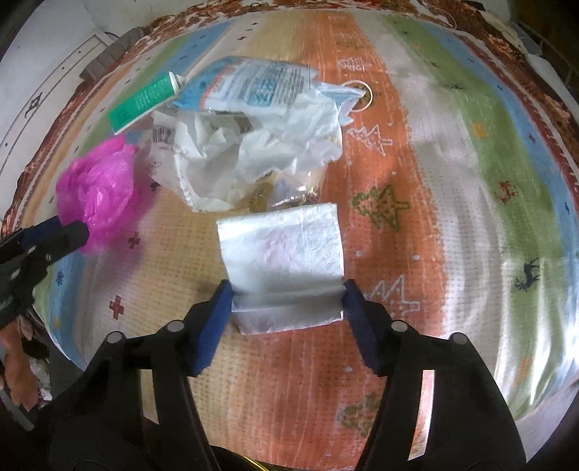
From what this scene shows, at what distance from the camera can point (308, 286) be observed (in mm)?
113

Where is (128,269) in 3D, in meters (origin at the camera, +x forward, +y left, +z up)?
(0.146, 0.130, -0.033)

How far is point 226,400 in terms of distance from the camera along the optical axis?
0.103 meters

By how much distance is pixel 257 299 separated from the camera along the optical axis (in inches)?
4.43

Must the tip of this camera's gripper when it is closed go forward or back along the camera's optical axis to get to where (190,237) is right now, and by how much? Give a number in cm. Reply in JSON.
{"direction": "forward", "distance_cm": 2.1}

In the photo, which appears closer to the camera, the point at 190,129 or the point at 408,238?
the point at 190,129

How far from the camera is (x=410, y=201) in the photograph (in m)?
0.141

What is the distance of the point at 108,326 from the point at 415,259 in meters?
0.240

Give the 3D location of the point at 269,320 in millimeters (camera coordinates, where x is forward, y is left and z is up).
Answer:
(113, 10, -49)

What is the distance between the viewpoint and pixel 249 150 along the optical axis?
0.370ft

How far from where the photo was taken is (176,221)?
0.516 ft

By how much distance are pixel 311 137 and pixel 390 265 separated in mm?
88

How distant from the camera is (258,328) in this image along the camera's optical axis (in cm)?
11.4

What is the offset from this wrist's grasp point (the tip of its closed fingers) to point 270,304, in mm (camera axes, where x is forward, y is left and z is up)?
(-18, 10, -3)

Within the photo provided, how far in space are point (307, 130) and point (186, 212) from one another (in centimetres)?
11.0

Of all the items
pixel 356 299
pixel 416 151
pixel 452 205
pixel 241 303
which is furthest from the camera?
pixel 416 151

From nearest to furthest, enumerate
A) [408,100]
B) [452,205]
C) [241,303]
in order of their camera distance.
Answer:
[241,303], [452,205], [408,100]

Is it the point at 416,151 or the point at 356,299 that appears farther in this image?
the point at 416,151

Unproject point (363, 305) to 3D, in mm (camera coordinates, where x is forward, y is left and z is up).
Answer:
(86, -32, -32)

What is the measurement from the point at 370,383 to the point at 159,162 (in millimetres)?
222

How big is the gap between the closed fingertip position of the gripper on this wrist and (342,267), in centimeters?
3.6

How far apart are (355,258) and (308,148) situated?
7.1cm

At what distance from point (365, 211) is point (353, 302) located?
6.9cm

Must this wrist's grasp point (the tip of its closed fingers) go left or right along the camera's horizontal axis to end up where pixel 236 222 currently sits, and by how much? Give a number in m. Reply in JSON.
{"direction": "left", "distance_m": 0.026}

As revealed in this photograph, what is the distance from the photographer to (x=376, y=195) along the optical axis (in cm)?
14.6

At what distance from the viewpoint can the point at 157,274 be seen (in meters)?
0.141

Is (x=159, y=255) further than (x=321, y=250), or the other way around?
(x=159, y=255)
